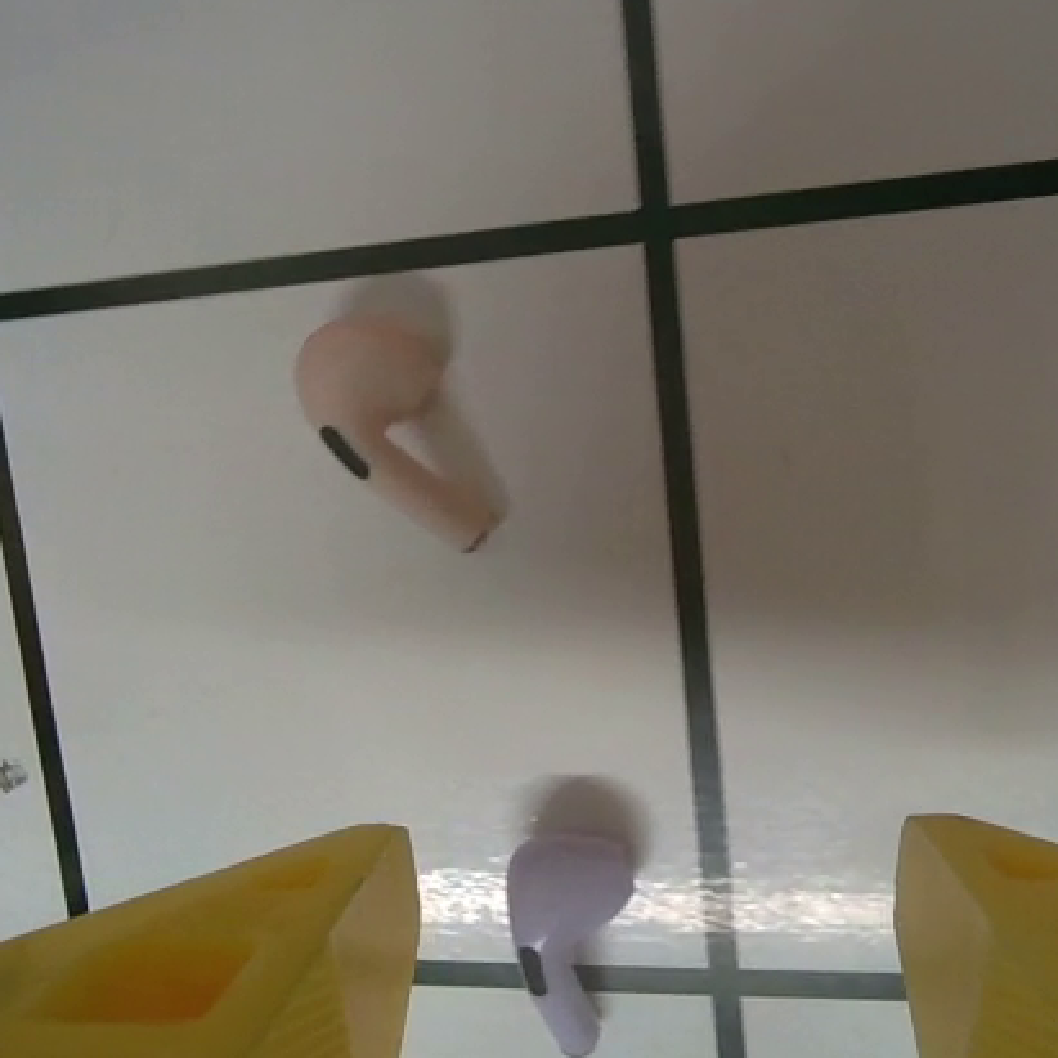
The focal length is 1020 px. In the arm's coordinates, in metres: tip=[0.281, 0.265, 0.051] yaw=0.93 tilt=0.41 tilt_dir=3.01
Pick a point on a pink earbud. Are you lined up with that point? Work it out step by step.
Pink earbud: pixel (359, 379)
Going straight down, the gripper lands at: (715, 729)
Error right in the image ≈ -0.041 m
Error up in the image ≈ 0.045 m
Image right, in the arm's axes = (cos(yaw), sin(yaw)) = (cos(0.93), sin(0.93)) = (0.598, 0.802)
Image up, in the arm's axes = (-sin(yaw), cos(yaw)) = (-0.802, 0.598)
Move = error right * image right + error up * image up = -0.041 * (0.598, 0.802) + 0.045 * (-0.802, 0.598) = (-0.061, -0.006) m
Goal = tip + move = (0.281, 0.265) + (-0.061, -0.006) = (0.220, 0.259) m
Distance to move = sqrt((-0.061)^2 + (-0.006)^2) = 0.061 m
Lined up (within 0.02 m)? 0.061 >= 0.02, so no
